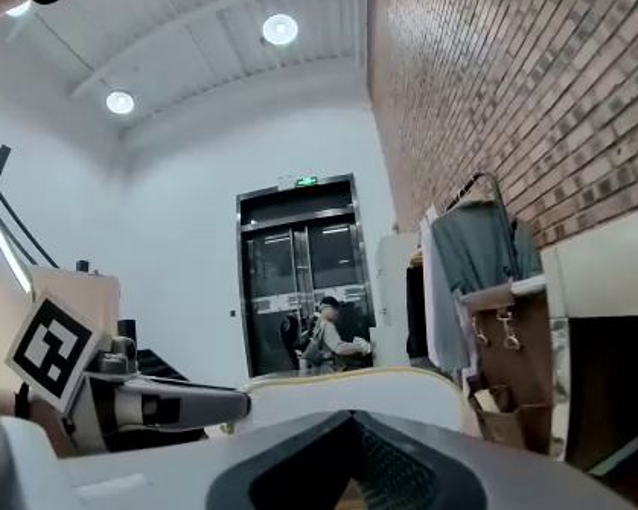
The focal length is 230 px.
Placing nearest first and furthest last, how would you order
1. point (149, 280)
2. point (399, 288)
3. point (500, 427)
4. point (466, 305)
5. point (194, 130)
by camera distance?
point (500, 427) → point (466, 305) → point (399, 288) → point (149, 280) → point (194, 130)

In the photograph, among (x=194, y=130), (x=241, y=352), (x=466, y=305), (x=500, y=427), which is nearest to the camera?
(x=500, y=427)

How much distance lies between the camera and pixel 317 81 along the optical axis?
427.7 cm

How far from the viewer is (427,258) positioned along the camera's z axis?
786 mm

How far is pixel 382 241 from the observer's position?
2349 millimetres

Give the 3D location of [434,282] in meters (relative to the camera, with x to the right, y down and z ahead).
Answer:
(0.384, 0.084, 0.698)

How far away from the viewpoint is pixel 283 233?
148.10 inches

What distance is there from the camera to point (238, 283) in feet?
11.258

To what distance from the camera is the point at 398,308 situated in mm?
2104

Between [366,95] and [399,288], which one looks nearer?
[399,288]

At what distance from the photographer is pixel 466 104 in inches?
40.79

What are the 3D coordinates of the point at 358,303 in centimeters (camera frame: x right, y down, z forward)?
(57.6, 71.4, 328.8)

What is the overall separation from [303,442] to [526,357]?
13.80 inches

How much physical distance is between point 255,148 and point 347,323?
3.374 meters

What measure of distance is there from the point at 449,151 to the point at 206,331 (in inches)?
147.63

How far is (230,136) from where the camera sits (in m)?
4.149

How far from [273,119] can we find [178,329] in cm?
397.5

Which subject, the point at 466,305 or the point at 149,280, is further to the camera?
the point at 149,280

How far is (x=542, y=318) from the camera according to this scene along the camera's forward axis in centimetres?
19.9

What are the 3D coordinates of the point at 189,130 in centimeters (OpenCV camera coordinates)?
(-267.3, -258.9, 434.4)

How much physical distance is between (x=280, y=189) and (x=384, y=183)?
1.639 metres

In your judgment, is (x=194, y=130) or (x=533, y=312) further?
(x=194, y=130)

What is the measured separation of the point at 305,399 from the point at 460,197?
1048mm
